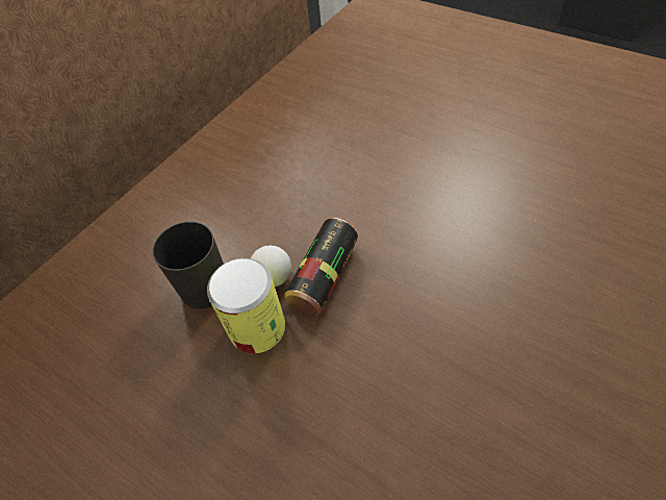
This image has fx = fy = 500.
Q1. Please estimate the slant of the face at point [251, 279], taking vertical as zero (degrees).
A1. 90 degrees

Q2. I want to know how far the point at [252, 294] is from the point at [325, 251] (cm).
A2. 14 cm

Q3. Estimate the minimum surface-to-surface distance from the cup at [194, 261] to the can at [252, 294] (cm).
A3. 3 cm

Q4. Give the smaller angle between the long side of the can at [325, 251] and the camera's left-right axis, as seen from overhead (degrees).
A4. 67 degrees

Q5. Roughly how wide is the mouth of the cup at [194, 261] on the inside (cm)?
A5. 7 cm

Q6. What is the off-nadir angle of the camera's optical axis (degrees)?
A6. 37 degrees

